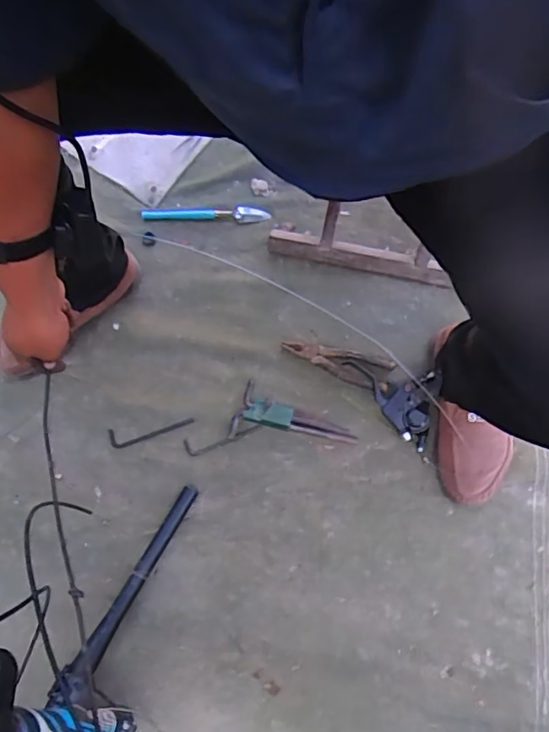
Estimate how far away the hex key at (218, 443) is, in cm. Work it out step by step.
Endpoints: (182, 444), (260, 429)
Physical size ≈ 11.7 cm
Apparent size = √((260 − 182)² + (444 − 429)²) = 79 px
Focal length ≈ 530 px
Distance = focal length × physical size ÷ apparent size = 530 × 11.7 ÷ 79 = 78.5 cm
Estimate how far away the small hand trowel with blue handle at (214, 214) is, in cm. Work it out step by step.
Endpoints: (140, 214), (271, 214)
Physical size ≈ 21.4 cm
Apparent size = 271 − 140 = 131 px
Distance = focal length × physical size ÷ apparent size = 530 × 21.4 ÷ 131 = 86.6 cm
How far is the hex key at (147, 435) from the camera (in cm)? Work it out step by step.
Endpoints: (107, 434), (194, 422)
Physical size ≈ 12.9 cm
Apparent size = √((194 − 107)² + (434 − 422)²) = 88 px
Distance = focal length × physical size ÷ apparent size = 530 × 12.9 ÷ 88 = 77.7 cm
